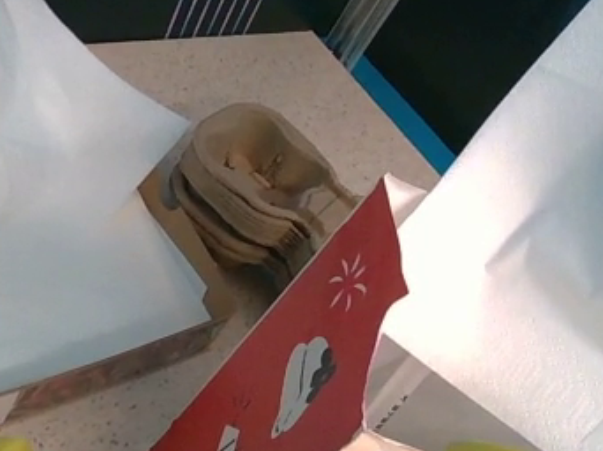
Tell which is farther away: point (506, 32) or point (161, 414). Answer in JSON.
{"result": "point (506, 32)"}
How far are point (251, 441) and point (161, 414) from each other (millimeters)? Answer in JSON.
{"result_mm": 205}
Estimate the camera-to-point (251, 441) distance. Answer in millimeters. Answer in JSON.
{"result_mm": 253}
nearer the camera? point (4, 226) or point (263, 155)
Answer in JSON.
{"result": "point (4, 226)"}
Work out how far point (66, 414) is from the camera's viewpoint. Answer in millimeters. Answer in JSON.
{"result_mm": 408}
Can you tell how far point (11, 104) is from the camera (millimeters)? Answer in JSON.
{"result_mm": 456}
